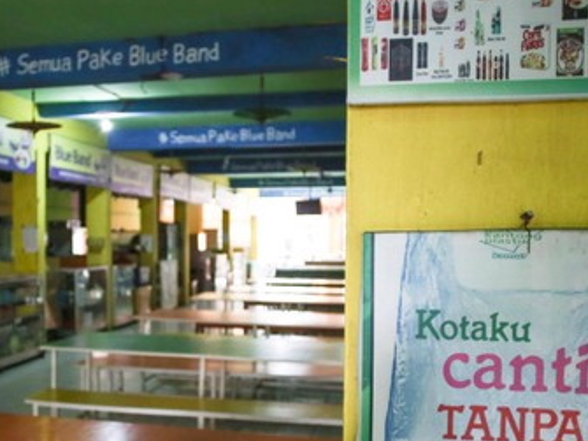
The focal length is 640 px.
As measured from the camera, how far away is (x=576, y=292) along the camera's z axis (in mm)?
1259

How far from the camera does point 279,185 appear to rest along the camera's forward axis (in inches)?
834

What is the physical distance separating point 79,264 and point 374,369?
10.4 m

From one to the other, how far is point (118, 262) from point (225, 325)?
6.28 meters

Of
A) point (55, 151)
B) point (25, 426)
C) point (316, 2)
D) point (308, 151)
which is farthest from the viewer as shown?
point (308, 151)

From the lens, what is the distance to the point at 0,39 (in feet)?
19.9

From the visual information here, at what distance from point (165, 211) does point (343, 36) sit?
8.58 meters

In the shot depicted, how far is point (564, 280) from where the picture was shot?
126 centimetres

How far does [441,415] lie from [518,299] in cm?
27

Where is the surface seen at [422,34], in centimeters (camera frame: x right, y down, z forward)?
(23, -34, 126)

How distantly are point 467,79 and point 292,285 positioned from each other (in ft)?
34.0

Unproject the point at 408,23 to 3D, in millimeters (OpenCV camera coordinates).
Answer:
(207, -364, 1265)

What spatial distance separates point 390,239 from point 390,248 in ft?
0.06

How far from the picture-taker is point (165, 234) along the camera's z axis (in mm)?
14602

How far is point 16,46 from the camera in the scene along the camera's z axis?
6317mm

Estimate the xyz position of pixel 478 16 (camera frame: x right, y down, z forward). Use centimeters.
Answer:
(33, -37, 126)

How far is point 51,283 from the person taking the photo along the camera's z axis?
9.80 metres

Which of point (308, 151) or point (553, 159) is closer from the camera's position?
point (553, 159)

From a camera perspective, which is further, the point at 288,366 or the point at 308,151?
the point at 308,151

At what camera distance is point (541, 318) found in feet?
4.12

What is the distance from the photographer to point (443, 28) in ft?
4.14

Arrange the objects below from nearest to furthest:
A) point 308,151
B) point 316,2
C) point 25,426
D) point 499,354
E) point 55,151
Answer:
point 499,354
point 25,426
point 316,2
point 55,151
point 308,151

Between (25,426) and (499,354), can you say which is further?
(25,426)
